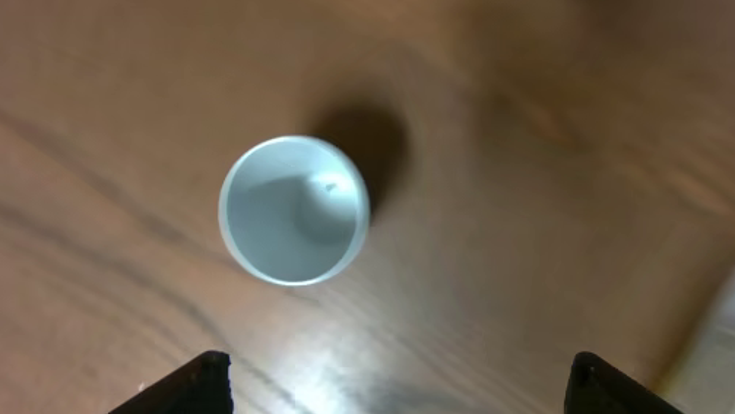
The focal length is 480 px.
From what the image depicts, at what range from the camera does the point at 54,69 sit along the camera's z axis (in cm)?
35.9

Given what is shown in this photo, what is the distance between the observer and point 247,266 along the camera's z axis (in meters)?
0.250

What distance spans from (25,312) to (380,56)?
321mm

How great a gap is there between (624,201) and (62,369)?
0.416 meters

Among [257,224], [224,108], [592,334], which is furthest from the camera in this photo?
[224,108]

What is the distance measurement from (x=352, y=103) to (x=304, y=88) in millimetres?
35

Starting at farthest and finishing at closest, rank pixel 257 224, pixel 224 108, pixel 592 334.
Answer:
pixel 224 108 → pixel 592 334 → pixel 257 224

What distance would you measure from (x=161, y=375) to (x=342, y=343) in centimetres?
13.5

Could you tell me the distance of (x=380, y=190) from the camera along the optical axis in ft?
1.063

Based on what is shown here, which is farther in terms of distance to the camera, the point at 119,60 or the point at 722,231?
the point at 119,60

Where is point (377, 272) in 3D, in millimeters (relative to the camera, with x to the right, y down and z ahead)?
(7, 45, 324)

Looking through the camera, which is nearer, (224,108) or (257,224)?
(257,224)

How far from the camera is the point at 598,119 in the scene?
0.303m

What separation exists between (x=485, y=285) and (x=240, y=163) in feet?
0.575

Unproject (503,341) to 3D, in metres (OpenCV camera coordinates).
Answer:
(0.091, 0.090, 0.311)

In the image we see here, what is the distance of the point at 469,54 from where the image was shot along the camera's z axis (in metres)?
0.316

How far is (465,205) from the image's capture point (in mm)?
316

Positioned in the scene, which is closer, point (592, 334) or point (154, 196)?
point (592, 334)

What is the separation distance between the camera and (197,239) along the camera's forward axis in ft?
1.123

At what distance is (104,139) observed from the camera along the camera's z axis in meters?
0.353

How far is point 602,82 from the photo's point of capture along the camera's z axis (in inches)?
11.92

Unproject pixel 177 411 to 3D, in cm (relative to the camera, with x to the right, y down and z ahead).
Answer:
(-3.0, 3.2, 7.5)

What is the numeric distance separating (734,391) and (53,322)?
1.511 ft
